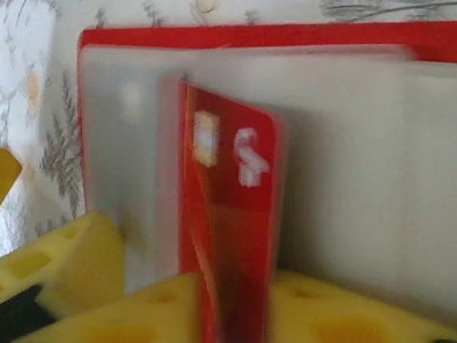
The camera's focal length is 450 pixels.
<question>Tell me the along-axis distance from the gripper's tips to the red credit card. Say it as you would aloud.</question>
<answer>One centimetre</answer>
<question>alignment move for the red credit card? Say it as you would aloud.</question>
<answer>Left by zero centimetres, up by three centimetres</answer>
